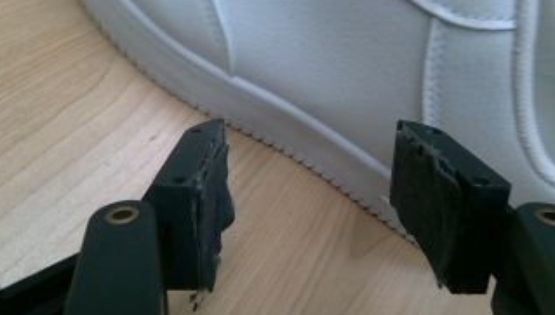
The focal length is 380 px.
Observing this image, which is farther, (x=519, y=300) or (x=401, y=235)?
(x=401, y=235)

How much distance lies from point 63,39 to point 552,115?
0.213 metres

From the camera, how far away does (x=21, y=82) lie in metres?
0.144

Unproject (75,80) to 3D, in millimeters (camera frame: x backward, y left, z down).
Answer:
(-150, 82, -31)

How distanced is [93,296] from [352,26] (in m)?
0.097

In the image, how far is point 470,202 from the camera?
0.072 metres

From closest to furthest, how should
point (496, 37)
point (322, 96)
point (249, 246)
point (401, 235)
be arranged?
point (496, 37) < point (322, 96) < point (249, 246) < point (401, 235)

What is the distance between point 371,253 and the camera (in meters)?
0.164

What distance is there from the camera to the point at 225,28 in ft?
0.415

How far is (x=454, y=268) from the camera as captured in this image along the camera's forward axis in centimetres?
7.8

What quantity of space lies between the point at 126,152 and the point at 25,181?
3.5cm

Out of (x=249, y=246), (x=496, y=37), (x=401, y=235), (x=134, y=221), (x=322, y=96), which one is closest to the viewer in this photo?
(x=134, y=221)

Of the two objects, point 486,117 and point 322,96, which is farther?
point 322,96

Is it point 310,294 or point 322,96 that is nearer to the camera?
point 322,96

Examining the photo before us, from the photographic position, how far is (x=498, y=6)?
0.093 m

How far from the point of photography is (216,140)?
0.320 ft

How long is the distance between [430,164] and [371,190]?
71mm

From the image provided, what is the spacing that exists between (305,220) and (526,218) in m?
0.100

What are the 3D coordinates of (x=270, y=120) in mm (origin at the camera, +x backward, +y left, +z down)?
(-149, 3, -14)

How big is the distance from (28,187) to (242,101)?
0.269ft

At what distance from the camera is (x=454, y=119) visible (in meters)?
0.110

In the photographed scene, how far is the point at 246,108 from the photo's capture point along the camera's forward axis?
0.485 feet

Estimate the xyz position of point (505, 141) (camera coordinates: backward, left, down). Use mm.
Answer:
(-108, -65, -5)
